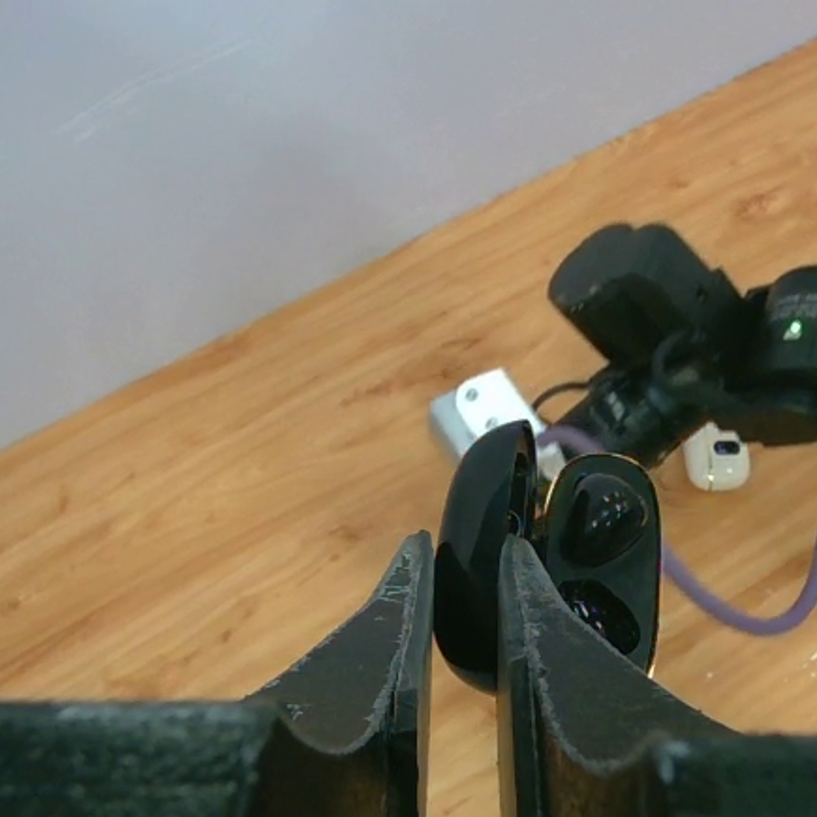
Width across the tiny black earbud @ [609, 517], please. 0.014 m
Estimate the distance from the camera to the tiny black earbud @ [609, 517]. 0.154 m
